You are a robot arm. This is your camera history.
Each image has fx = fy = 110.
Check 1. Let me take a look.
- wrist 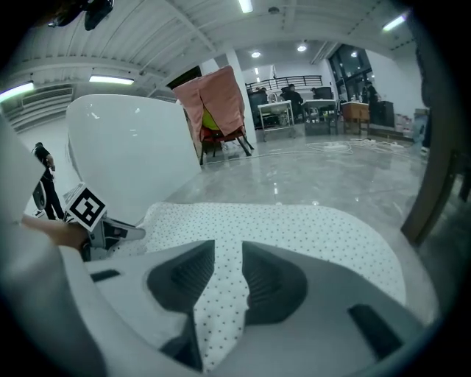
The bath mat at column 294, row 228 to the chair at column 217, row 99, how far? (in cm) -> 109.9
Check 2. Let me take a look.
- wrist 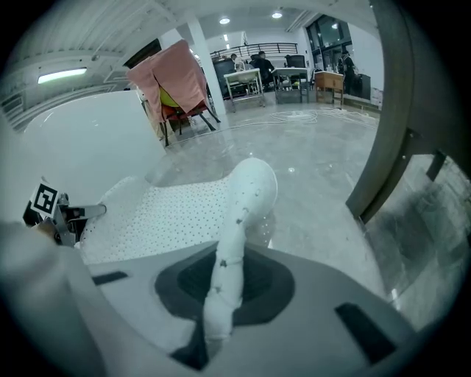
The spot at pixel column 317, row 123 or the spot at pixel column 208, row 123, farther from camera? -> spot at pixel column 208, row 123
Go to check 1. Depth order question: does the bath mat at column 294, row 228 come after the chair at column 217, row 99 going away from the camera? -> no
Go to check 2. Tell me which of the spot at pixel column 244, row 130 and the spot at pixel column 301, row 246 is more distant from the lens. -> spot at pixel column 244, row 130
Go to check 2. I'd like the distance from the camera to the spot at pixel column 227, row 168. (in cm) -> 40.7
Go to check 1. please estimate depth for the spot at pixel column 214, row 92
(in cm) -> 78.6
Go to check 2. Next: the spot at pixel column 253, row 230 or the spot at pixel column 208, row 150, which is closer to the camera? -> spot at pixel column 253, row 230
